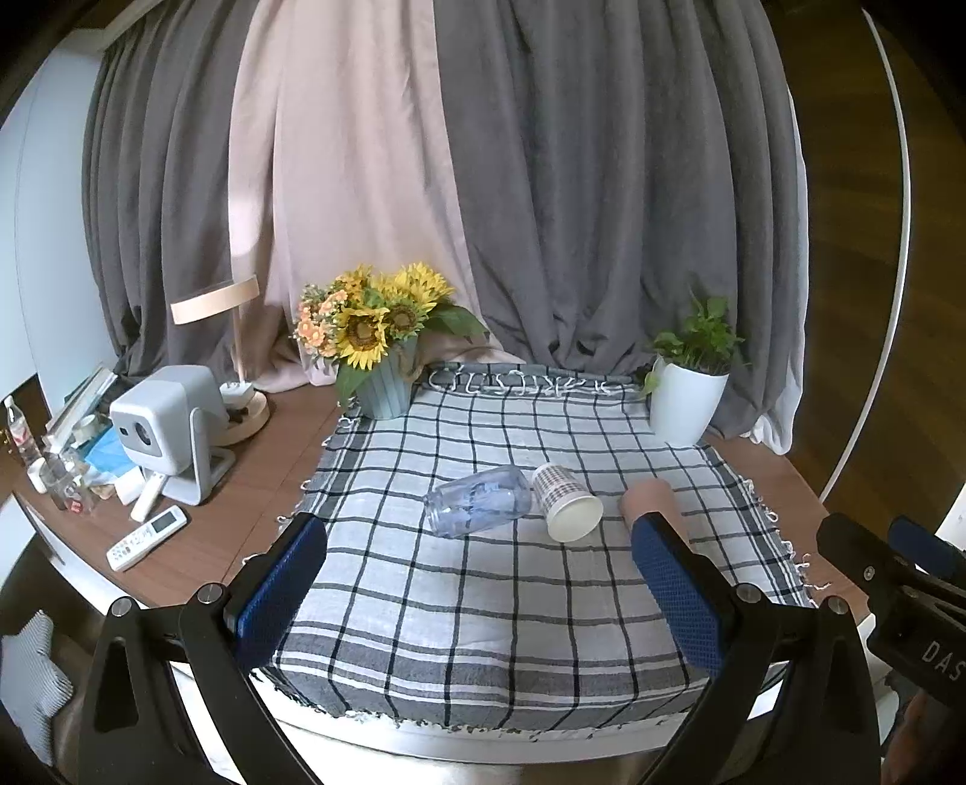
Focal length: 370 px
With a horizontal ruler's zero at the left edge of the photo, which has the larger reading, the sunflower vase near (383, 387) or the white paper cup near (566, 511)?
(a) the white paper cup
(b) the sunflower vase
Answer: a
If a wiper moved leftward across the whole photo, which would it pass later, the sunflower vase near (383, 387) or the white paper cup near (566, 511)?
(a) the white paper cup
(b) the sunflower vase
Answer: b
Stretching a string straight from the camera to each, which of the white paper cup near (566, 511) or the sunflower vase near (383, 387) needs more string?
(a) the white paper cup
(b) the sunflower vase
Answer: b
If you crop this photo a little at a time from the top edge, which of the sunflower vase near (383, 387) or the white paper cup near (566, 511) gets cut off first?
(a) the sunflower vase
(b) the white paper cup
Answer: a
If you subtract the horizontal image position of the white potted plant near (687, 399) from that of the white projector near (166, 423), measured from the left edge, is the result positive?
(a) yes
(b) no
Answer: b
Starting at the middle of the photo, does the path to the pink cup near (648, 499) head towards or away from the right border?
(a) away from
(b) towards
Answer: b
